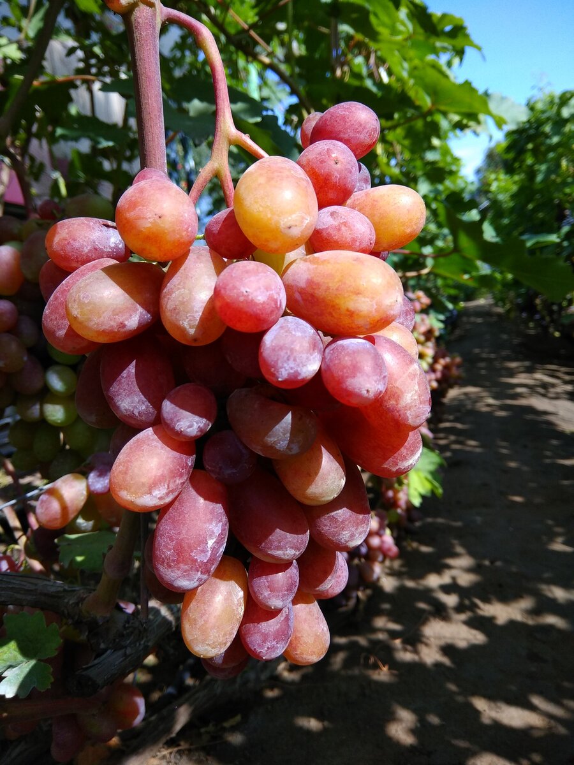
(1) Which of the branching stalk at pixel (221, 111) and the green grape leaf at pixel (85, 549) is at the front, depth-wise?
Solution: The branching stalk is the nearer one.
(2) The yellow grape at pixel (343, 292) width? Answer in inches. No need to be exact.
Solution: About 1 in across.
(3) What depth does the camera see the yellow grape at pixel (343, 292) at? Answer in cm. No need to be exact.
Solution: I'd estimate 16 cm.
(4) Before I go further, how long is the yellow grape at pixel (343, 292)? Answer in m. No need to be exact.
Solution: 0.04 m, roughly.
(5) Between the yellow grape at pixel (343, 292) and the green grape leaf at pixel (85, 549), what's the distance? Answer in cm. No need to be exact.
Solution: ~24 cm
